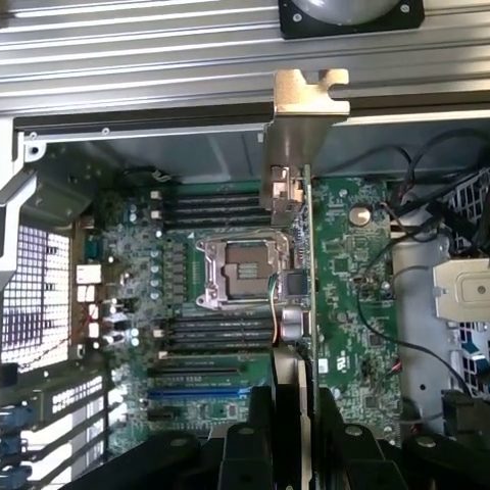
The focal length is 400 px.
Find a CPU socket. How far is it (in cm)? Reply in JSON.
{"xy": [242, 260], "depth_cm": 39.9}
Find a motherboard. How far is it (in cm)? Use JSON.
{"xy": [203, 283], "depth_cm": 40.1}
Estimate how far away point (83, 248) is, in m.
0.398
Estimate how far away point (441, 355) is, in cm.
39.5
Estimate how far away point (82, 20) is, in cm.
46.2
